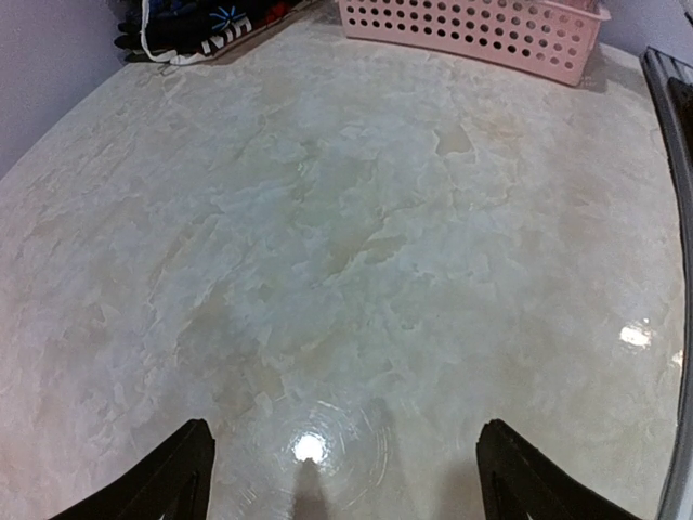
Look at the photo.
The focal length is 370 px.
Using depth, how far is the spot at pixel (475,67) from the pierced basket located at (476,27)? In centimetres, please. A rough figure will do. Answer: 4 cm
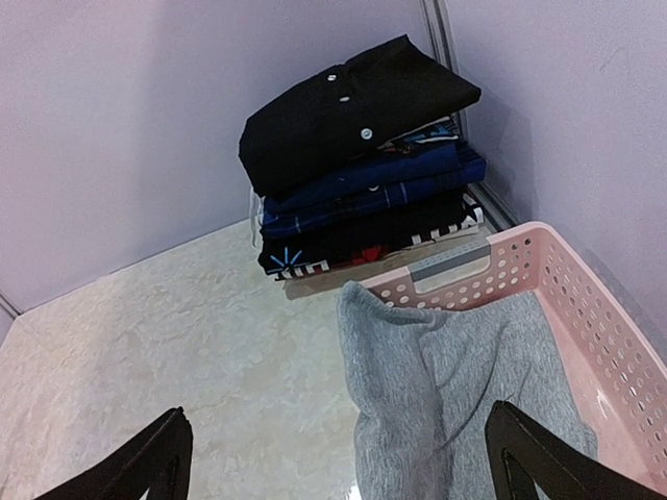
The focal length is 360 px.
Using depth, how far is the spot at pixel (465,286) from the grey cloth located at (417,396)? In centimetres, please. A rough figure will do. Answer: 14 cm
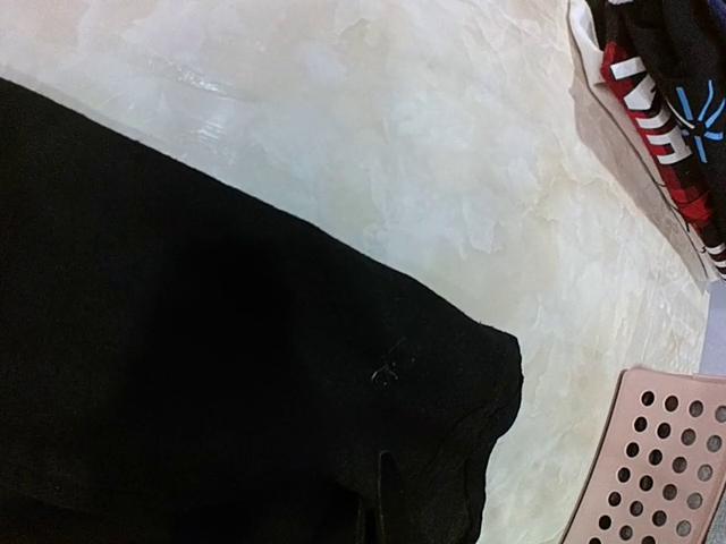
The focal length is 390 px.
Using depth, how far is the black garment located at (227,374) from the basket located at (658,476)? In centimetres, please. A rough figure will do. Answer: 21 cm
